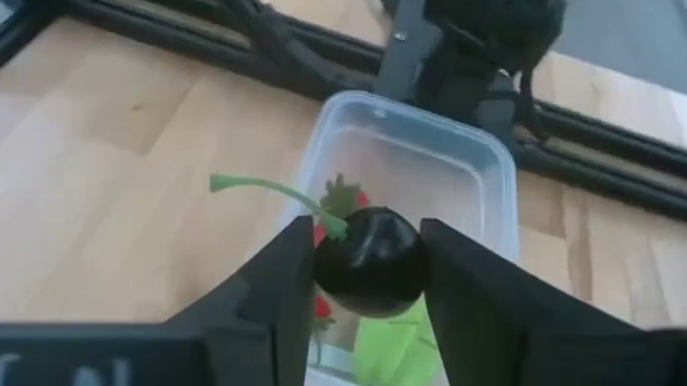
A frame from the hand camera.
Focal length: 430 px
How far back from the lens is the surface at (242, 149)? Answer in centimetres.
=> About 33.2 centimetres from the camera.
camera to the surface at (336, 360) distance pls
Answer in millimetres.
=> 253 millimetres or so.
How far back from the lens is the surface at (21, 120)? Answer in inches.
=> Close to 11.8 inches.
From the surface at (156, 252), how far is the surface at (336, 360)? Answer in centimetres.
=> Just about 13.2 centimetres.
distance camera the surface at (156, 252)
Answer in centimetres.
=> 27.3 centimetres or so.
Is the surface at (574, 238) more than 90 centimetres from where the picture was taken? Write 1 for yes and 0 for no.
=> 0
